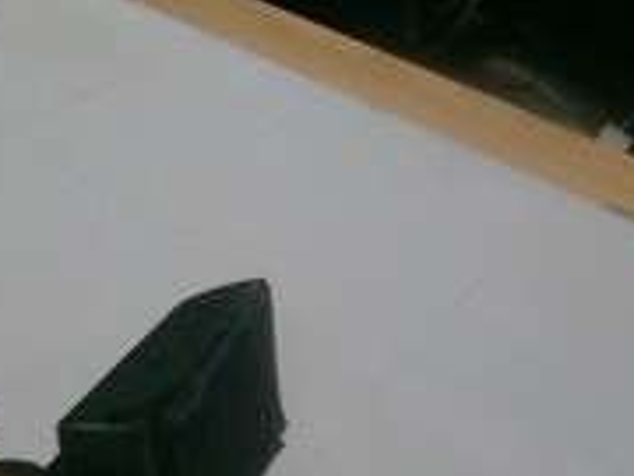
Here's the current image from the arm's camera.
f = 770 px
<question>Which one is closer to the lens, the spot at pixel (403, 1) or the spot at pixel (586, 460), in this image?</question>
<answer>The spot at pixel (586, 460).</answer>
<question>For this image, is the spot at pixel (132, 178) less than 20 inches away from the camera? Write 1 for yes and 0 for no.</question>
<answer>1</answer>
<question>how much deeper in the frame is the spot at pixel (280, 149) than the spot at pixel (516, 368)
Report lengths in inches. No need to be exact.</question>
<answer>About 5 inches.</answer>
